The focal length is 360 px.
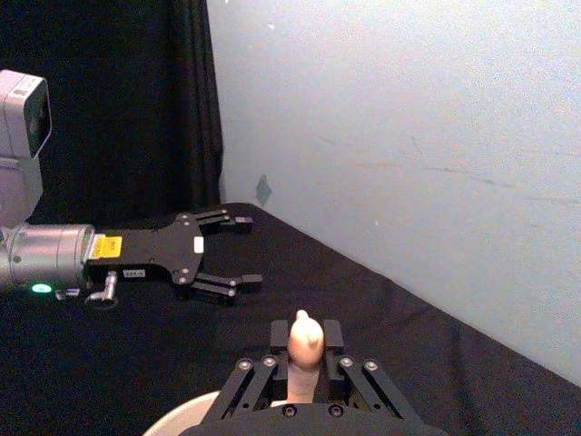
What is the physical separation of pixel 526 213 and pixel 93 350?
481mm

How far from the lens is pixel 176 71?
871mm

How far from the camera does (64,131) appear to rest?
79.8cm

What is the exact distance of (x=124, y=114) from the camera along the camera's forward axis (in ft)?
2.794

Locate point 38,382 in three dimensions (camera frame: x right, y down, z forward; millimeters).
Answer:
(-245, 161, 347)

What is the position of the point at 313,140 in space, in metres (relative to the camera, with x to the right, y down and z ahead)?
(0.043, -0.134, 0.617)

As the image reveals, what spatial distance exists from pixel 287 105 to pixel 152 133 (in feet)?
1.356

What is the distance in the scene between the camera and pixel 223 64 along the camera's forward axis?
2.719 ft

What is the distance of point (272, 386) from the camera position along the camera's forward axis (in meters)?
0.130

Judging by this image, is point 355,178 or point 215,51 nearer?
point 355,178

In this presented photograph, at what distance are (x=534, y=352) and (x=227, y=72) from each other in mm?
770

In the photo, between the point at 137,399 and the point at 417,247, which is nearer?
the point at 137,399

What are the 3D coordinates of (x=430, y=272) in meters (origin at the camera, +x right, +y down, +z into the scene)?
(0.188, 0.072, 0.471)

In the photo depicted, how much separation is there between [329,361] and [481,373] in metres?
0.297

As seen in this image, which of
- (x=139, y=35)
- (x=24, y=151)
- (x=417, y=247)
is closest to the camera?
(x=24, y=151)

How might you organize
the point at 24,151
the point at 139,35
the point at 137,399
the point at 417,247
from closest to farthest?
1. the point at 24,151
2. the point at 137,399
3. the point at 417,247
4. the point at 139,35

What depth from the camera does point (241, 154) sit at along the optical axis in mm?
852

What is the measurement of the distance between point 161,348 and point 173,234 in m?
0.148

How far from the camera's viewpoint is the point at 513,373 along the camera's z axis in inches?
13.96

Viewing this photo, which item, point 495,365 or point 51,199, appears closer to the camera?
point 495,365

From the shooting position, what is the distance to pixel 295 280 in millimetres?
530

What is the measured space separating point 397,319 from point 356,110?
29.6 cm

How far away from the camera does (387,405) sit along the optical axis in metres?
0.119
